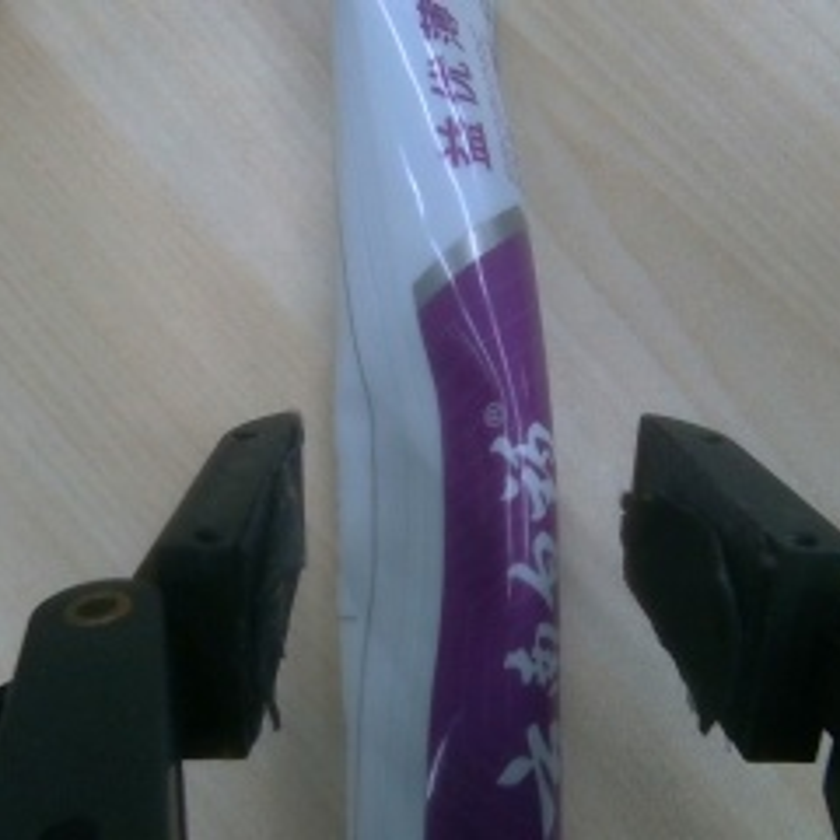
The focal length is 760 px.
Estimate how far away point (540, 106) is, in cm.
14.4
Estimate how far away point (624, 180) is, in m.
0.143
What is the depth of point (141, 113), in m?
0.142
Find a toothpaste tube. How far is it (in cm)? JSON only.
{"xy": [446, 516], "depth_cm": 10.4}
